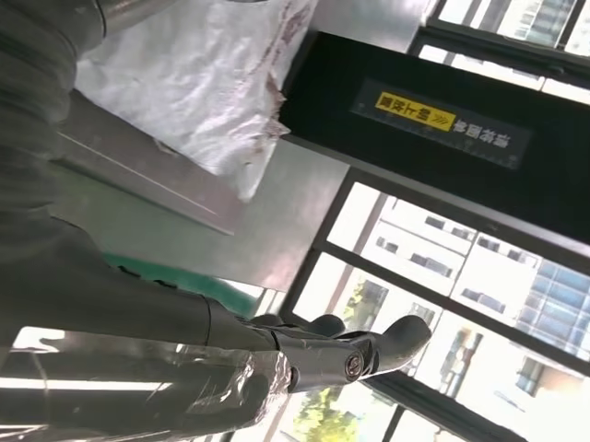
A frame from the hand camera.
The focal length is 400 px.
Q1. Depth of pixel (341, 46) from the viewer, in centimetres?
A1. 49.2

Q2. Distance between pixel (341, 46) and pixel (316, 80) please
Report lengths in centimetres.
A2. 5.3

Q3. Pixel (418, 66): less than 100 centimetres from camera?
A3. Yes.

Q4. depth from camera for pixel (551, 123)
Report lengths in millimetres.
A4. 387

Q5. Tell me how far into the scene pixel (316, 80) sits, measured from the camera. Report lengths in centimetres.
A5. 49.3

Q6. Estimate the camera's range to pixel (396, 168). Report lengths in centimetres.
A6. 43.3

